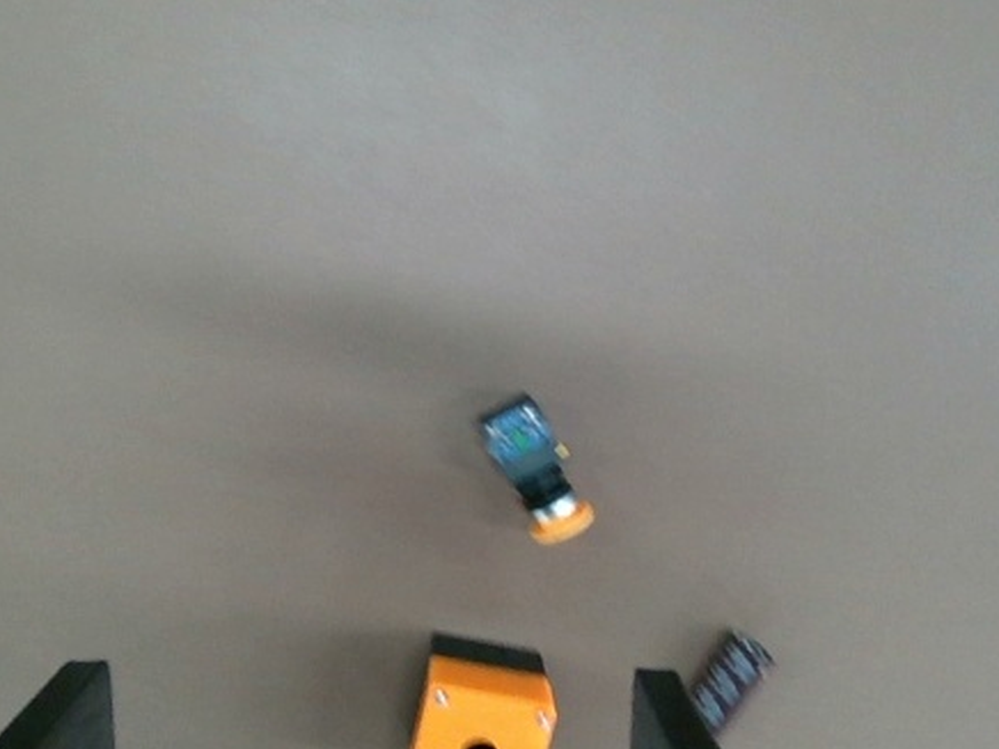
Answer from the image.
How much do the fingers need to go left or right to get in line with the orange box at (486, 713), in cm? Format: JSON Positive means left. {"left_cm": -4.0}
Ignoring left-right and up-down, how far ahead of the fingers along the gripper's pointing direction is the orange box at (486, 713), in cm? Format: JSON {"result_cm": 31.0}
